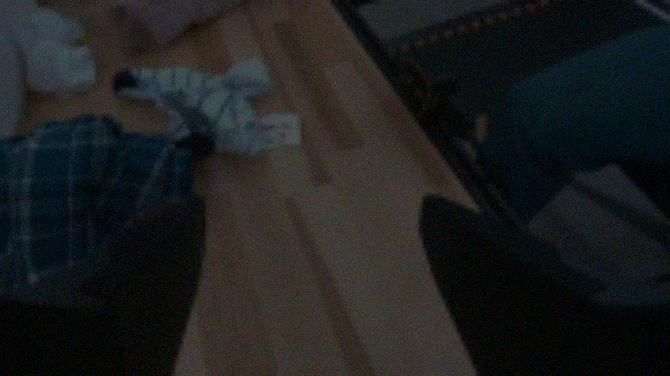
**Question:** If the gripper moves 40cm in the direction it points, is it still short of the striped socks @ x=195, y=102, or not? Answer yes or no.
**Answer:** no

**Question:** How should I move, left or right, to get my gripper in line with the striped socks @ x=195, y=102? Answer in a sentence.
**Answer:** For alignment with the striped socks @ x=195, y=102, the direction of travel is left.

